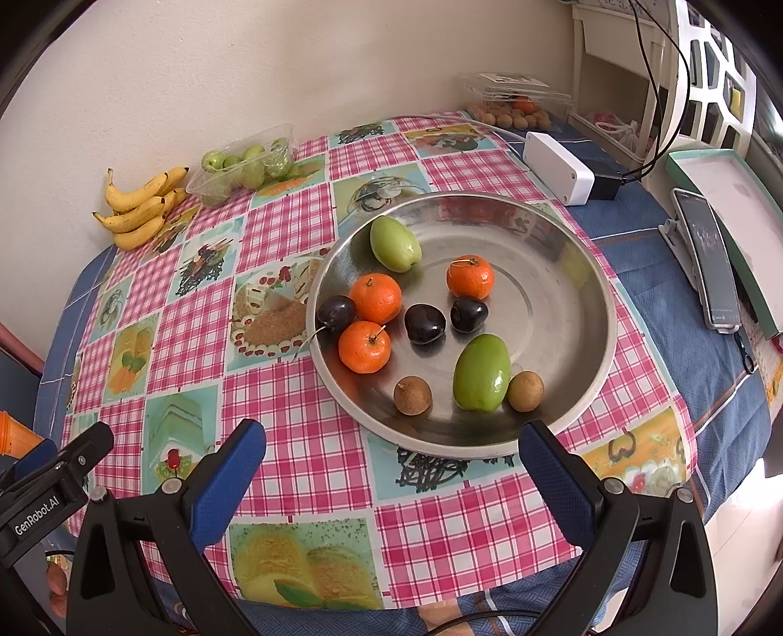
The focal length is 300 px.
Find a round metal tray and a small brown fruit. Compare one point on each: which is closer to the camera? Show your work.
Round metal tray: pixel (550, 303), depth ~ 21.7 cm
Small brown fruit: pixel (411, 392), depth ~ 18.3 cm
Compare the depths: 18.3 < 21.7
Answer: small brown fruit
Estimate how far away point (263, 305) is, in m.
0.270
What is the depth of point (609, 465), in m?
0.149
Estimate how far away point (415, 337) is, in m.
0.209
